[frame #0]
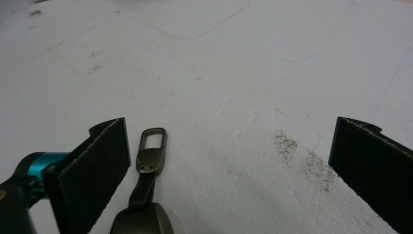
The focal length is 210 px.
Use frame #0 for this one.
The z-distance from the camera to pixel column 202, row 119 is 189 mm.
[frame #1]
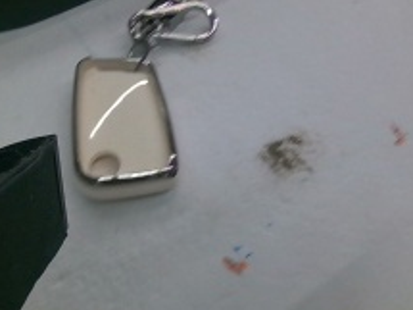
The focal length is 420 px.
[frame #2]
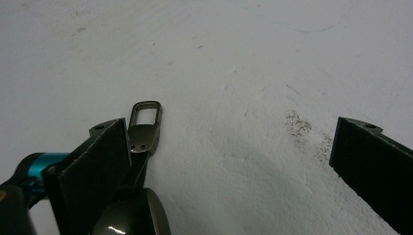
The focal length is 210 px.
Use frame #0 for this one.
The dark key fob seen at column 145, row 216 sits 124 mm from the camera.
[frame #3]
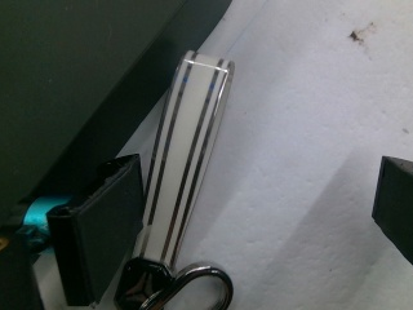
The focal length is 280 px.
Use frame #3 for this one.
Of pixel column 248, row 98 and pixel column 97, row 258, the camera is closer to pixel column 97, row 258.
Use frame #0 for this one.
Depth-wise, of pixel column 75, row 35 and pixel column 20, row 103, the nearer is pixel column 20, row 103.
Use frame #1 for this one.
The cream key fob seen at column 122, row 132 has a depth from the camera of 173 mm.
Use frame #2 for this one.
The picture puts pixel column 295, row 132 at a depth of 143 mm.
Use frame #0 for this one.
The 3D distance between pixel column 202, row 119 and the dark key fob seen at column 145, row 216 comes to 92 mm.
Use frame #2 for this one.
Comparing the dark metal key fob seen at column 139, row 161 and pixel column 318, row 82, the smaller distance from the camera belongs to the dark metal key fob seen at column 139, row 161.
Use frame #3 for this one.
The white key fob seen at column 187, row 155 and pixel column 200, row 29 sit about 51 mm from each other.
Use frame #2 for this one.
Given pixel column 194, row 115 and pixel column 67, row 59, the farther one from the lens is pixel column 67, row 59.
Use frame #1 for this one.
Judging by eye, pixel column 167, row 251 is 162 mm from the camera.
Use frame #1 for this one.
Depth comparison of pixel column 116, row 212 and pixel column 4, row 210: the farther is pixel column 116, row 212.
